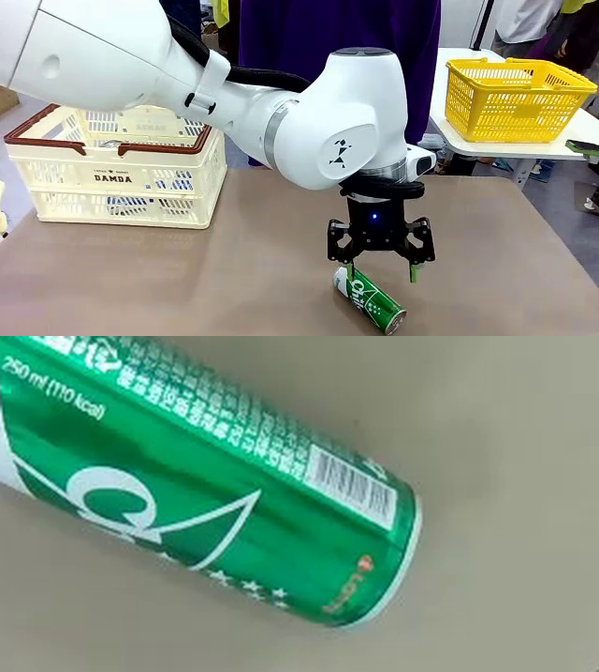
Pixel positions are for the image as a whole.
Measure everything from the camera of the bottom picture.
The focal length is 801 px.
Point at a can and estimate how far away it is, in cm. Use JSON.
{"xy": [171, 478], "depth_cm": 17.9}
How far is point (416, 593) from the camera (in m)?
0.278
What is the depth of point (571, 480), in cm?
28.6
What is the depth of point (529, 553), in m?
0.291
